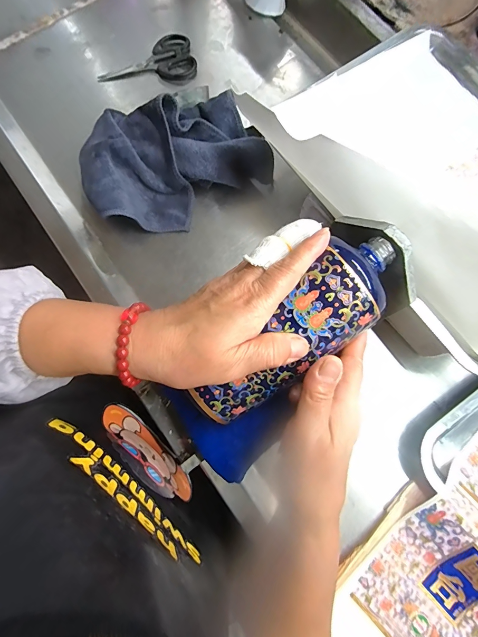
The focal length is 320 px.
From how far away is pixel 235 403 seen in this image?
23.9cm

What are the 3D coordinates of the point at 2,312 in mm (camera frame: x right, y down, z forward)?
(-153, -4, 206)

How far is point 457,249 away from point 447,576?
30.2 centimetres

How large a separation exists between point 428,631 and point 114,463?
0.32 meters

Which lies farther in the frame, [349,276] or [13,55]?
[13,55]

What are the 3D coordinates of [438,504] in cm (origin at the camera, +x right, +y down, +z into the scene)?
(18.6, 17.4, 29.7)

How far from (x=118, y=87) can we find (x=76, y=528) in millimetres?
522

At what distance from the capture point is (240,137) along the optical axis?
383 mm

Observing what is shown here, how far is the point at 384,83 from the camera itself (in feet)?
1.17

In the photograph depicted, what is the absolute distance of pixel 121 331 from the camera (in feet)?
0.66

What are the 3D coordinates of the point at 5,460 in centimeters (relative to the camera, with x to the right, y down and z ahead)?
(-13.6, 8.2, 18.4)

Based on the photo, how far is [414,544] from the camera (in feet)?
0.99

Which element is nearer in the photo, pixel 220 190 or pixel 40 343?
pixel 40 343

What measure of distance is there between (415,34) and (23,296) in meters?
0.49

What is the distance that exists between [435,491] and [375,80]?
0.43 m

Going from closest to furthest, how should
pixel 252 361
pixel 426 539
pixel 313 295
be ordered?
1. pixel 252 361
2. pixel 313 295
3. pixel 426 539

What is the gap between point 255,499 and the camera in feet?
1.02

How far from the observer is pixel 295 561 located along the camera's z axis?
0.21 m

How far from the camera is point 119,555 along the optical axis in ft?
0.50

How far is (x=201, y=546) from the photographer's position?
26.2 centimetres

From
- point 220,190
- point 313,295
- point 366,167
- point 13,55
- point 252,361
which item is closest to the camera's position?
point 252,361

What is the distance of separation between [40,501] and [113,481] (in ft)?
0.18
